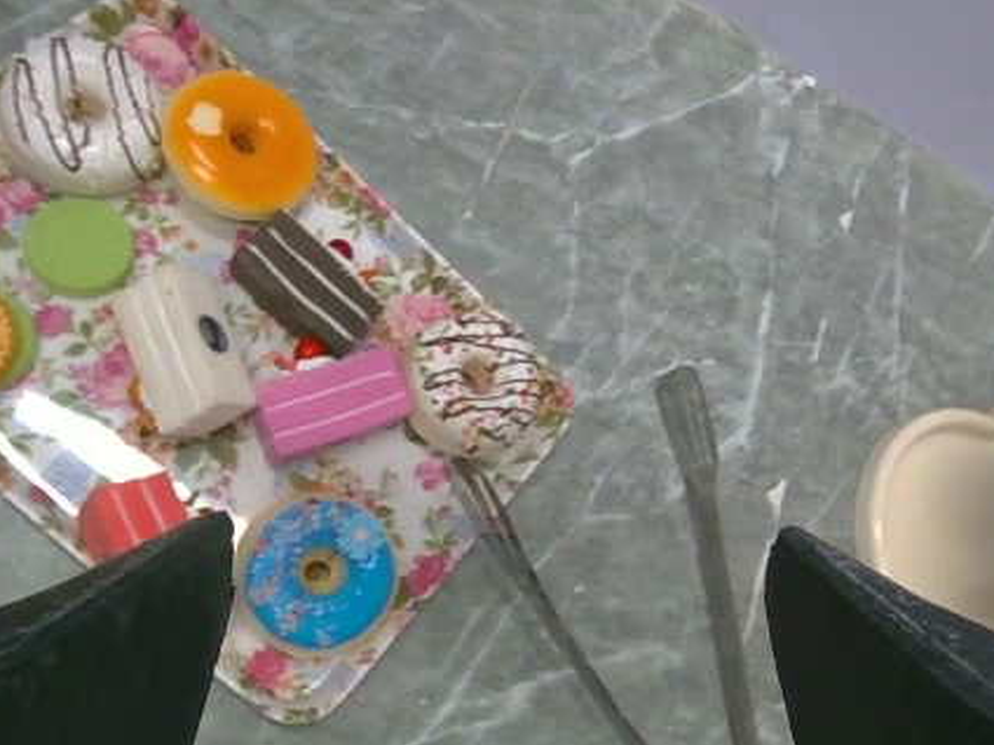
### If only the left half of the picture were kept, would the part of the floral tray at (55, 436) be cropped out?
no

### Looking at the front of a transparency of this image, is the white doughnut at (76, 104) on the left or right of the orange doughnut at (237, 139)?
left

### A hand reaching in from which edge of the photo is less likely to knock the orange doughnut at (237, 139), right or left?
right

### Which half of the photo, left or right, would you crop off to keep the white doughnut at (76, 104)?
right

